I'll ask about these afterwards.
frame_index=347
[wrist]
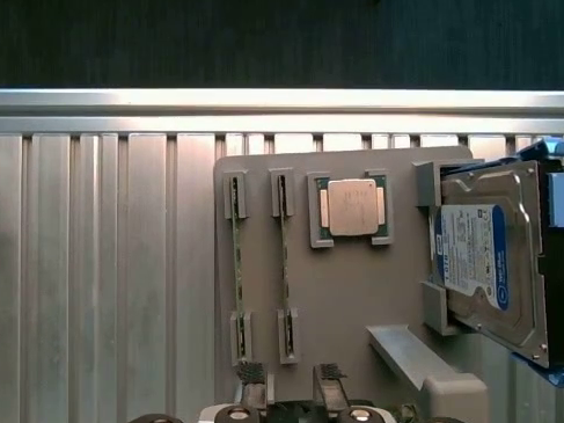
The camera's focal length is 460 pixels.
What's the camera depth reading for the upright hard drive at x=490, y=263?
0.268 metres
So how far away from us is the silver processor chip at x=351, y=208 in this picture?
0.353 metres
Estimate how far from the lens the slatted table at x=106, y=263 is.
0.368 metres
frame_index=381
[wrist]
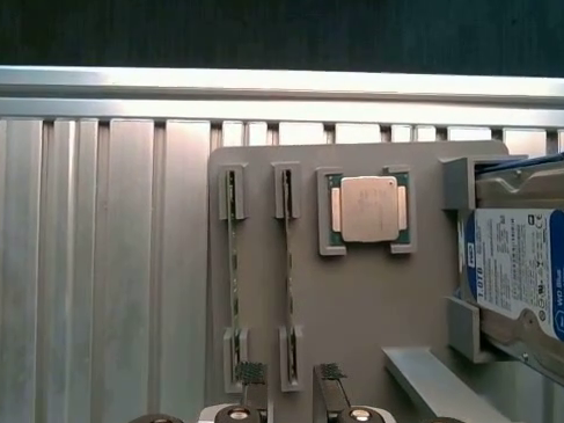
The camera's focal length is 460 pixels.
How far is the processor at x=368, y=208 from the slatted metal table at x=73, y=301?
0.214 metres
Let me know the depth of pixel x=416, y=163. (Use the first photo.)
0.369 metres
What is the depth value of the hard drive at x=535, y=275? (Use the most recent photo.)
0.225 metres
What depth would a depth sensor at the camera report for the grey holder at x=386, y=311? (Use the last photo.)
0.317 metres
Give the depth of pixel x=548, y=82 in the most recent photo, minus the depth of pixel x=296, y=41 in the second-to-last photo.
-0.896 metres
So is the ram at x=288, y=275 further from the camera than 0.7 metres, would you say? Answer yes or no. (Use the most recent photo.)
no
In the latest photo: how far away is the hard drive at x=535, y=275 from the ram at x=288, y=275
0.146 metres
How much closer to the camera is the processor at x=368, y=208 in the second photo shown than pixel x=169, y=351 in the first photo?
0.067 metres
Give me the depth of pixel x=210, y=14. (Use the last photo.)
1.160 metres
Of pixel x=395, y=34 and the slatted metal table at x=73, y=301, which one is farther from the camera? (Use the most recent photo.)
pixel x=395, y=34
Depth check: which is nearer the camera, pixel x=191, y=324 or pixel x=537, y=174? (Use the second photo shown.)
pixel x=537, y=174
